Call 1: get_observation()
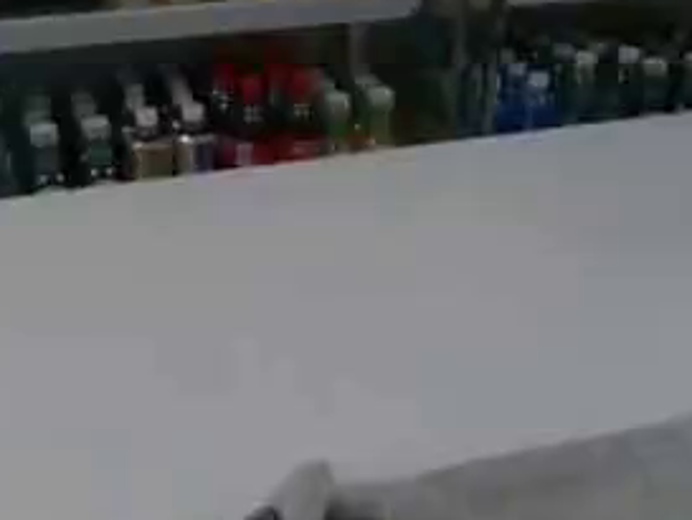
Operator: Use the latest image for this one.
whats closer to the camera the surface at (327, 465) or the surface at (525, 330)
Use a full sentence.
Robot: When the surface at (327, 465) and the surface at (525, 330) are compared by distance to the camera, the closer is the surface at (327, 465).
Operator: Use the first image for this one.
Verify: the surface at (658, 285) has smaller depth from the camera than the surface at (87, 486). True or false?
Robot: false
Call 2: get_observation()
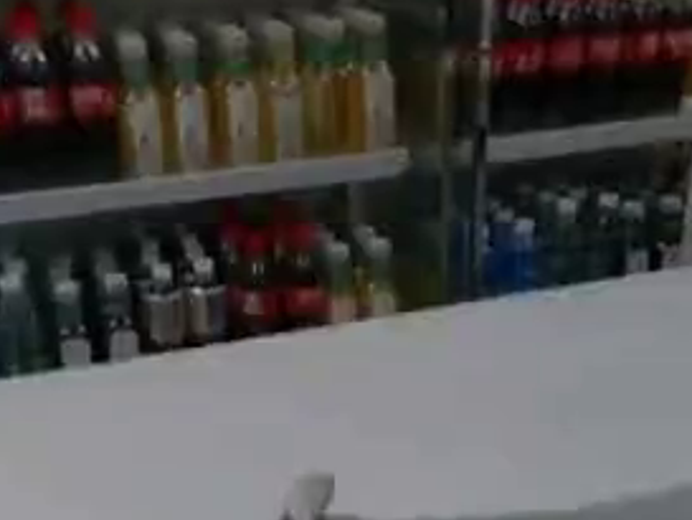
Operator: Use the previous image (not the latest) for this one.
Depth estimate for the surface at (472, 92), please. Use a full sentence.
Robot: The camera is separated from the surface at (472, 92) by 126.6 cm.
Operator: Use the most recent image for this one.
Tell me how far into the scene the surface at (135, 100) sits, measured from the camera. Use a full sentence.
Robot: Looking through the camera, the surface at (135, 100) is about 119.2 cm away.
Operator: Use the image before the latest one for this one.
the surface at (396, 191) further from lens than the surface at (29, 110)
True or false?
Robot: false
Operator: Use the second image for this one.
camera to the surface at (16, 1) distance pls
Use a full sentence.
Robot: The camera is separated from the surface at (16, 1) by 135.4 cm.
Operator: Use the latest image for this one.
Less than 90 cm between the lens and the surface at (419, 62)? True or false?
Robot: false
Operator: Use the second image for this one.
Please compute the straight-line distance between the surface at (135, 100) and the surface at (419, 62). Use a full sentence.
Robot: Taking depth into account, the surface at (135, 100) and the surface at (419, 62) are 42.1 cm apart.
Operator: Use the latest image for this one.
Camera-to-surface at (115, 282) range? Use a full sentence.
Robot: The photo places the surface at (115, 282) at a depth of 124.6 cm.
